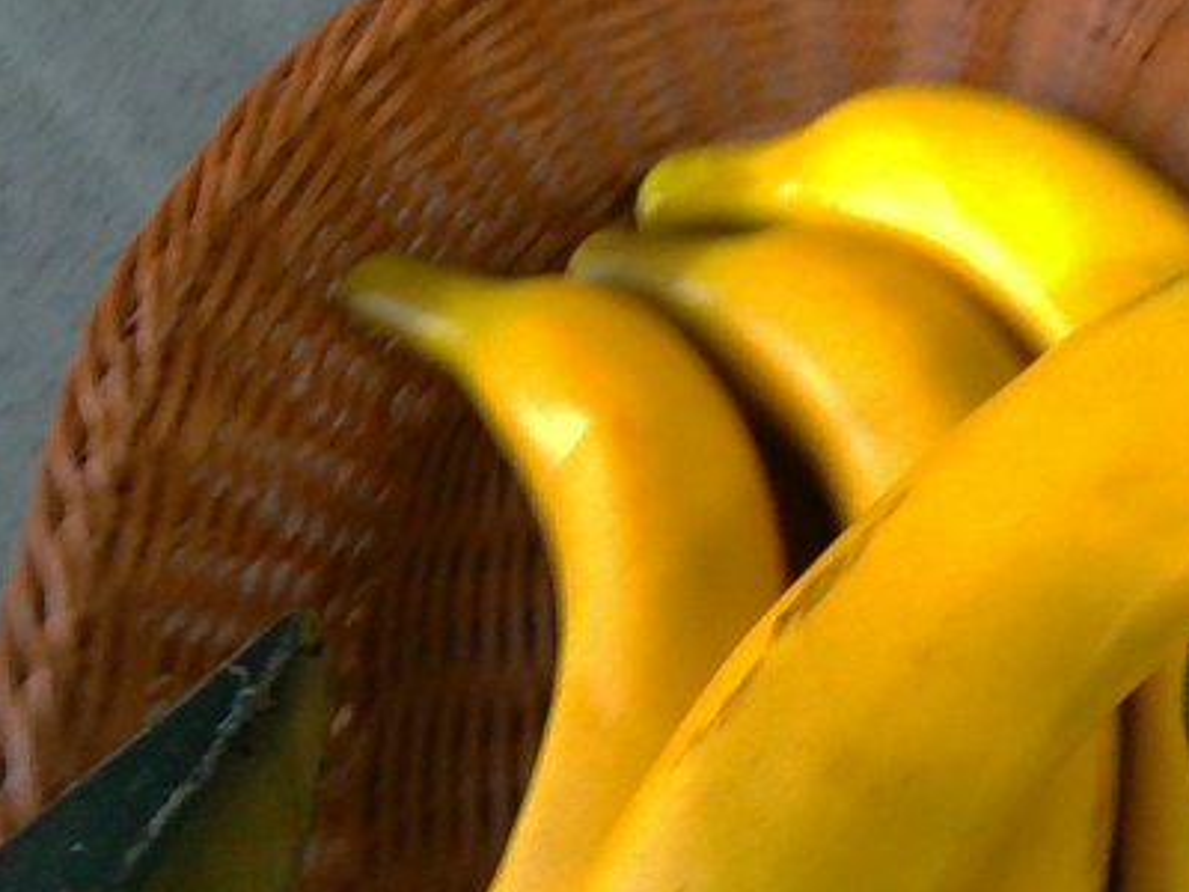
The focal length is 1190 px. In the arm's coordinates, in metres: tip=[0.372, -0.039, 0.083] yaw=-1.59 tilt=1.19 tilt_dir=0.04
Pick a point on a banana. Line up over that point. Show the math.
Banana: pixel (622, 435)
Going straight down, the gripper lands at: (769, 780)
Error right in the picture ≈ -0.022 m
Error up in the picture ≈ 0.067 m
Picture right, in the arm's axes = (cos(yaw), sin(yaw)) = (cos(-1.59), sin(-1.59)) = (-0.019, -1.000)
Picture up, in the arm's axes = (-sin(yaw), cos(yaw)) = (1.000, -0.019)
Move = error right × picture right + error up × picture up = -0.022 × (-0.019, -1.000) + 0.067 × (1.000, -0.019) = (0.067, 0.021) m
Target = tip + move = (0.372, -0.039) + (0.067, 0.021) = (0.439, -0.018) m
Length of the move = √(0.067² + 0.021²) = 0.070 m
Lined up before the move (within 0.02 m)? 0.070 ≥ 0.02, so no
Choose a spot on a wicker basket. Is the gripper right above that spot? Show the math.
Wicker basket: pixel (248, 465)
Going straight down, the gripper lands at: (769, 780)
Error right in the picture ≈ -0.098 m
Error up in the picture ≈ 0.081 m
Picture right, in the arm's axes = (cos(yaw), sin(yaw)) = (cos(-1.59), sin(-1.59)) = (-0.019, -1.000)
Picture up, in the arm's axes = (-sin(yaw), cos(yaw)) = (1.000, -0.019)
Move = error right × picture right + error up × picture up = -0.098 × (-0.019, -1.000) + 0.081 × (1.000, -0.019) = (0.083, 0.096) m
Target = tip + move = (0.372, -0.039) + (0.083, 0.096) = (0.455, 0.057) m
Length of the move = √(0.083² + 0.096²) = 0.127 m
Lined up (within 0.02 m)? 0.127 ≥ 0.02, so no
